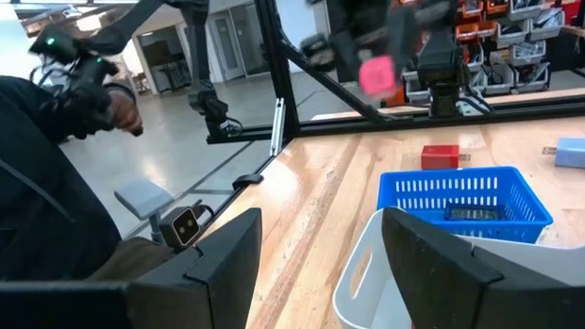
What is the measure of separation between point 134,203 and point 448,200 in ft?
2.363

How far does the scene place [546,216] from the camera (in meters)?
0.264

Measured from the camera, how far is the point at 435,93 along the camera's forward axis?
2.099 feet

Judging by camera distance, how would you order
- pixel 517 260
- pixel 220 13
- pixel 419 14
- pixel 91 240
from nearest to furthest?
pixel 517 260
pixel 419 14
pixel 91 240
pixel 220 13

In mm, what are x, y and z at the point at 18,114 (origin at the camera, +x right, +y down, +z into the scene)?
(-469, -85, 514)

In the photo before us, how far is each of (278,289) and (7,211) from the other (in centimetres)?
46.0

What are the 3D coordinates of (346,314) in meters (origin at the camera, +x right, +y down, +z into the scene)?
(0.040, 0.111, 0.223)

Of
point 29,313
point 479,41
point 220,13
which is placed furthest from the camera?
point 220,13

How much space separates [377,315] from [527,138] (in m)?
0.441

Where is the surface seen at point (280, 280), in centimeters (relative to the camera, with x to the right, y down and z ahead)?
(-1.3, 13.1, 34.0)

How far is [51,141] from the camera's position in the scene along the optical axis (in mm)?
574

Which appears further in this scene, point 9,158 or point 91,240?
point 91,240

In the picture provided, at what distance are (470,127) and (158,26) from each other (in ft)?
15.395

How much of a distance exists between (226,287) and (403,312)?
0.257 meters

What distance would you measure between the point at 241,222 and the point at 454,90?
65.9 centimetres

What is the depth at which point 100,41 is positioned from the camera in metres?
0.523

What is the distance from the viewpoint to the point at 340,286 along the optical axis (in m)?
0.219

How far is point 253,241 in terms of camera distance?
89mm

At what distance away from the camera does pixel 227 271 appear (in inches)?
2.66

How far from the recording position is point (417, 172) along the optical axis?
381 mm

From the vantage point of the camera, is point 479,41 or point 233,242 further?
point 479,41

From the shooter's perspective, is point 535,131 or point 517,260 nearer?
point 517,260

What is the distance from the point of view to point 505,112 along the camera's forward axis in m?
0.591
